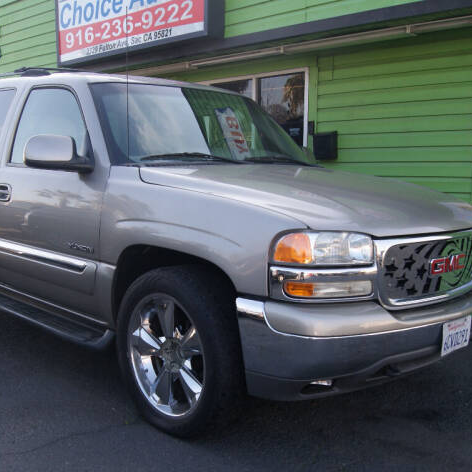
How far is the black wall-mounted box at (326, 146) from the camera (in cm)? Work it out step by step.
Opposite edges: (324, 132), (324, 161)
True size ~ 32.5 cm
Apparent size = 161 - 132 = 29 px
Focal length ~ 590 px
Distance = focal length * true size / apparent size = 590 * 32.5 / 29 = 661.2 cm
